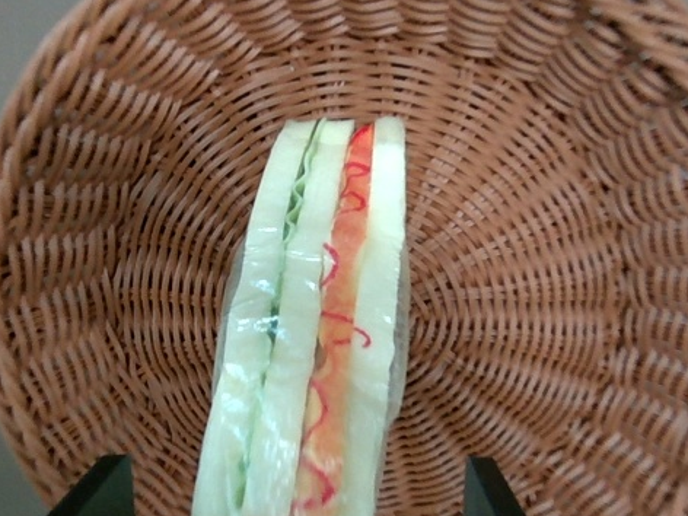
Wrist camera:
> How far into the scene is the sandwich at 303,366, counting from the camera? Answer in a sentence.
Looking through the camera, the sandwich at 303,366 is about 15.6 cm away.
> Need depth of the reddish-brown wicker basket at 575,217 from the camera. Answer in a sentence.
The reddish-brown wicker basket at 575,217 has a depth from the camera of 23.0 cm.
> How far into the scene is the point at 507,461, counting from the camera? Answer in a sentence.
The point at 507,461 is at a depth of 25.2 cm.
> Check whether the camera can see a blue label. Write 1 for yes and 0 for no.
0
